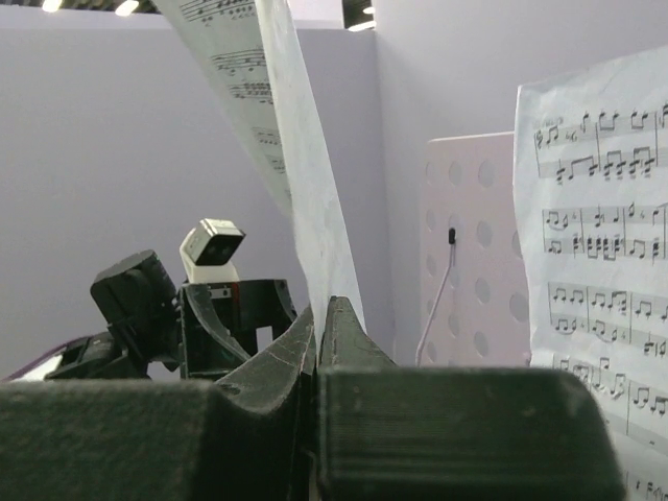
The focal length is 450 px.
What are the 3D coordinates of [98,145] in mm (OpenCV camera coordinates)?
(-386, -173, 751)

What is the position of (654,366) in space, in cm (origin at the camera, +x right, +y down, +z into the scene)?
(14.4, 5.2, 19.7)

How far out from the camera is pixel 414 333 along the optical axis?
1.083 meters

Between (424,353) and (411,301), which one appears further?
(411,301)

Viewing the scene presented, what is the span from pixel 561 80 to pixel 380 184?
0.827 m

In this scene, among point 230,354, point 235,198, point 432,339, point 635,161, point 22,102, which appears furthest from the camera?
point 235,198

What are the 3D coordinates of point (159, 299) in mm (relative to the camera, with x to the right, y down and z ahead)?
(-175, 48, 458)

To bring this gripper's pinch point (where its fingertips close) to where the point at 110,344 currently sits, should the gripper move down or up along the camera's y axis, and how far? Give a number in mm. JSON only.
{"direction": "down", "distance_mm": 79}

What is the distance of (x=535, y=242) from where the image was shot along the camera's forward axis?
0.248 meters

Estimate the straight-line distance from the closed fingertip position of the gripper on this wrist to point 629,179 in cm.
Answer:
15.0

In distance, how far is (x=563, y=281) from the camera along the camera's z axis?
0.238m

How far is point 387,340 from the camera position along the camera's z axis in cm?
116.1

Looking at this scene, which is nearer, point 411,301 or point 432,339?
point 432,339

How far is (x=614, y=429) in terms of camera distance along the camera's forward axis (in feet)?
0.713

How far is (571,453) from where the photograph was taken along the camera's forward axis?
29 mm

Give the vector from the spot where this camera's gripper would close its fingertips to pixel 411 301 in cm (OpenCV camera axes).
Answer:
(18.5, 10.1, 91.9)

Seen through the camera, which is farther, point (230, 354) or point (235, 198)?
point (235, 198)

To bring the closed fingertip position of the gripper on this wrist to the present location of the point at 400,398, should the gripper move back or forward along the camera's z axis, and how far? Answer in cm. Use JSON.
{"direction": "back", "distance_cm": 11.7}

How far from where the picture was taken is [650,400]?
0.658ft

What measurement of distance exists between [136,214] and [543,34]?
68.7 cm

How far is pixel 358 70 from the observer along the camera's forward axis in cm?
95.4

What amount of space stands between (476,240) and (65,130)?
684 millimetres

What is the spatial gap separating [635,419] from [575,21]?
48.8 cm

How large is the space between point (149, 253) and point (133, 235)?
37.1cm

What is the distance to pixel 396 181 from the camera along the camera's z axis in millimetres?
998

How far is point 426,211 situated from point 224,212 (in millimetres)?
539

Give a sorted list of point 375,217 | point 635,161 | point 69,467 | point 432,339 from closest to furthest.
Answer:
point 69,467, point 635,161, point 432,339, point 375,217
